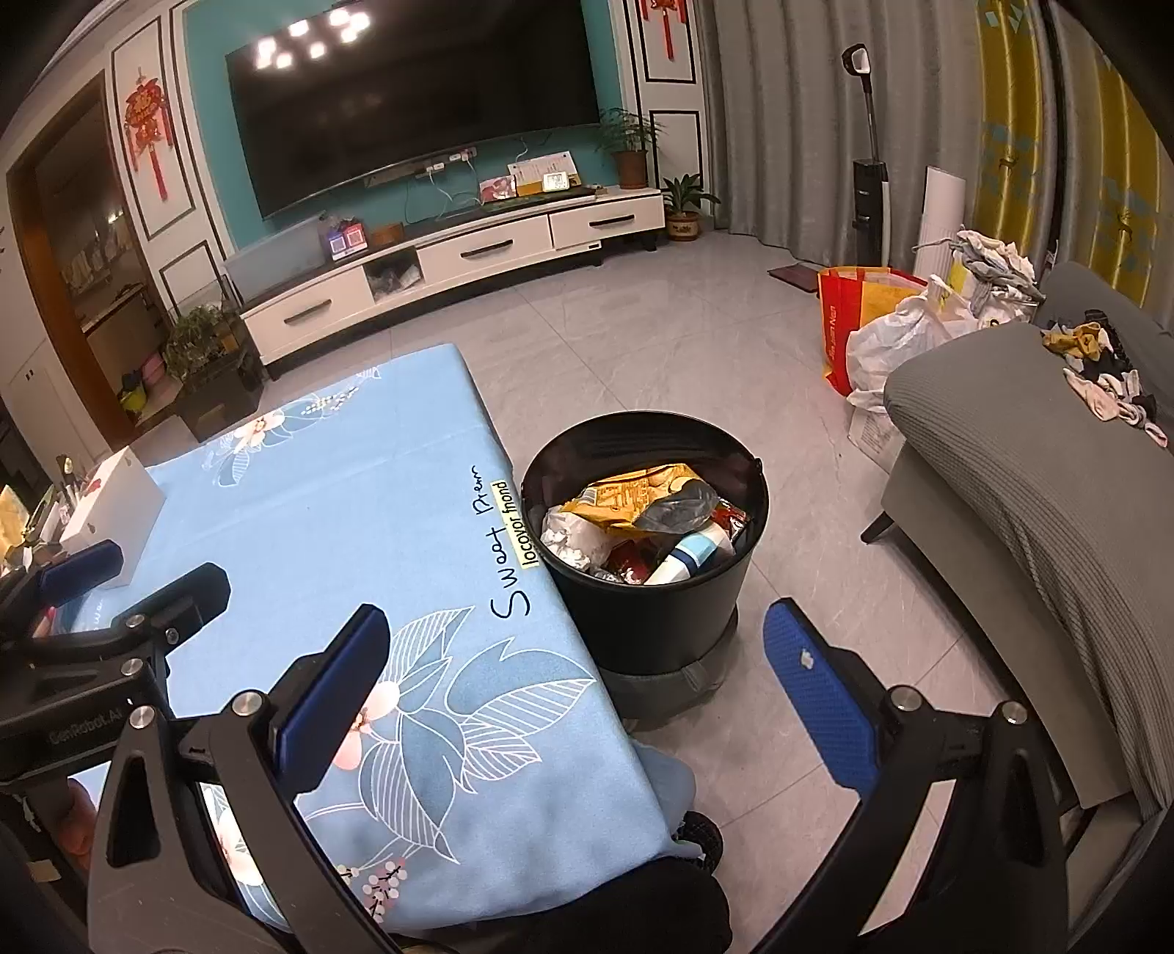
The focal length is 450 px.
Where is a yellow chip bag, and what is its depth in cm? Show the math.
Location: (617, 505)
Edges: (563, 507), (716, 495)
Apparent size = √((716 − 563)² + (507 − 495)²) = 153 px
True size ≈ 12.6 cm
Distance from the camera = focal length × true size ÷ apparent size = 450 × 12.6 ÷ 153 = 37.1 cm
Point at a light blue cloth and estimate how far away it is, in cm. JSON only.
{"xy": [491, 776], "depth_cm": 23.6}
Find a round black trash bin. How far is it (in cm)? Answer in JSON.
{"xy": [654, 641], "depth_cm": 36.9}
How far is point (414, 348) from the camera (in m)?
1.624
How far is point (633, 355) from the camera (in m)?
1.354
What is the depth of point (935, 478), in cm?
54.2
